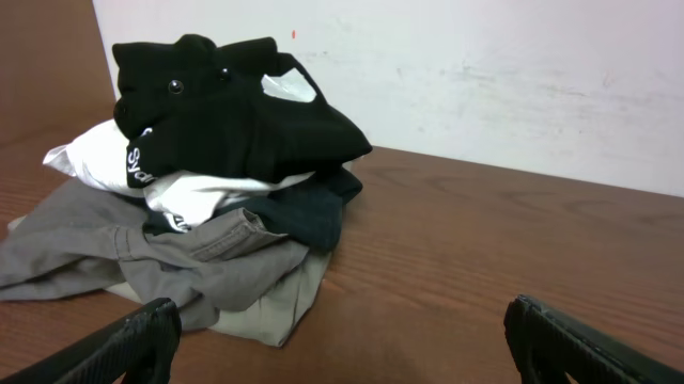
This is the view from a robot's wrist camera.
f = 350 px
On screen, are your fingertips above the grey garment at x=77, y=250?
No.

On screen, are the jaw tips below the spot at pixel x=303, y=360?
No.

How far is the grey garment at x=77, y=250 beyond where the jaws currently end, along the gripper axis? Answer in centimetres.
Roughly 12.7 cm ahead of the tips.

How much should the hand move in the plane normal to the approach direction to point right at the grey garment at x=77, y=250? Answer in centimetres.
Move the gripper 18.6 cm left and 7.0 cm down.

